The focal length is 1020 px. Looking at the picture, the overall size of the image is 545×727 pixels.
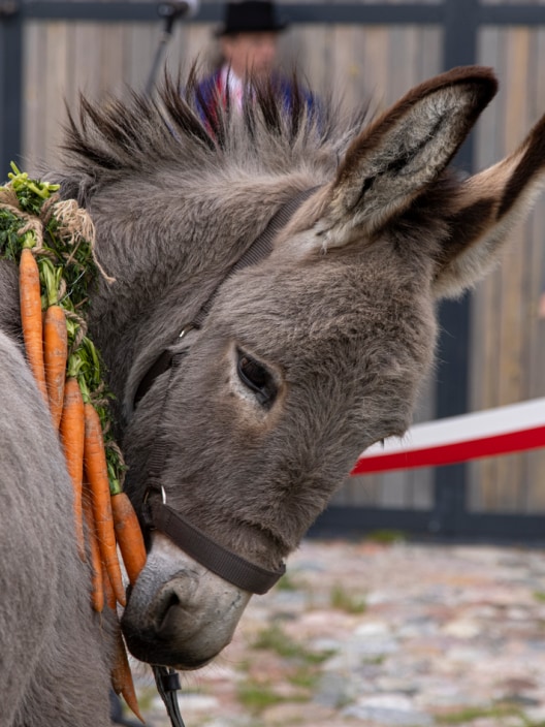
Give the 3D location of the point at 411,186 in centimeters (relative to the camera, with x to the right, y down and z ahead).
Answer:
(31, -39, 225)

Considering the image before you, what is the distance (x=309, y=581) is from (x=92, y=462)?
14.5ft

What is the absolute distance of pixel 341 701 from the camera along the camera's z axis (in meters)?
4.66

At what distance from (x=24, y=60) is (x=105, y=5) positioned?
0.74 m

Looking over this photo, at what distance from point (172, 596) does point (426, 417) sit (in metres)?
5.41

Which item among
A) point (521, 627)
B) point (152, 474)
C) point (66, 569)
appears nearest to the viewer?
point (66, 569)

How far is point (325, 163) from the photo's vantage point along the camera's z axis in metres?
2.63

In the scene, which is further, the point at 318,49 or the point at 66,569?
the point at 318,49

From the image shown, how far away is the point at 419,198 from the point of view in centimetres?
236

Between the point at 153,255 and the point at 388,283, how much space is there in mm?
575

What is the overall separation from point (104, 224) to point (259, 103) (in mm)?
534

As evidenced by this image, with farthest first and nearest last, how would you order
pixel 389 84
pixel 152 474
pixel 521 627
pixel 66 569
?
pixel 389 84 → pixel 521 627 → pixel 152 474 → pixel 66 569

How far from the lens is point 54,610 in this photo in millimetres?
1918

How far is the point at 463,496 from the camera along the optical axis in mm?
7477

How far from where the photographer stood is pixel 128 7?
7.60 m

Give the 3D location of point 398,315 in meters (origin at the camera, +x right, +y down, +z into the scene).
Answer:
(0.28, -0.11, 2.29)

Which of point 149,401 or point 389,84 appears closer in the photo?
point 149,401

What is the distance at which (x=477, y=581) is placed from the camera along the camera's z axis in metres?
6.56

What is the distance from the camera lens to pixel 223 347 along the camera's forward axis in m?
2.32

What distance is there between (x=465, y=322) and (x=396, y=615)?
8.01 feet

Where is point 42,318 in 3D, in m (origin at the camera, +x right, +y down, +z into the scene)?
(-0.50, -0.10, 2.21)

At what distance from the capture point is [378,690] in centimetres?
482
